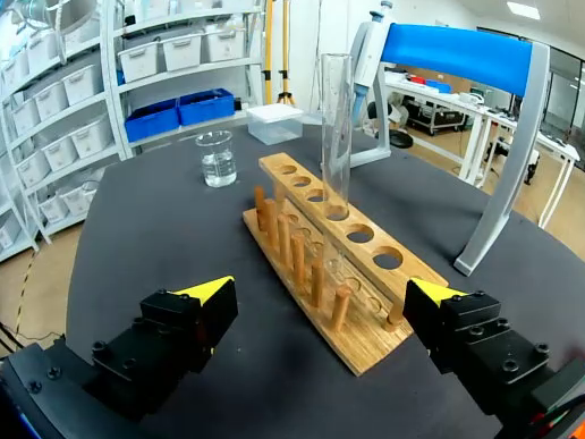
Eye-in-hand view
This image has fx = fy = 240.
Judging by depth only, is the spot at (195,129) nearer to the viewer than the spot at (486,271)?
no
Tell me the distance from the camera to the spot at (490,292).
195 mm
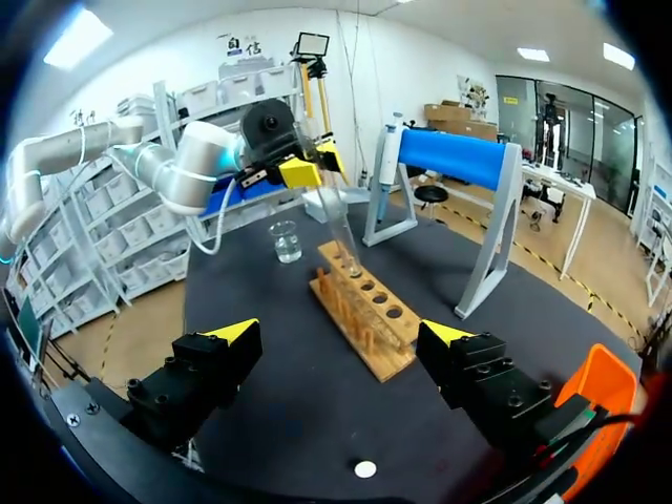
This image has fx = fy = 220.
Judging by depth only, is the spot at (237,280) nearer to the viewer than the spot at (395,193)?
yes
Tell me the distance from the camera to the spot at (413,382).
248 mm
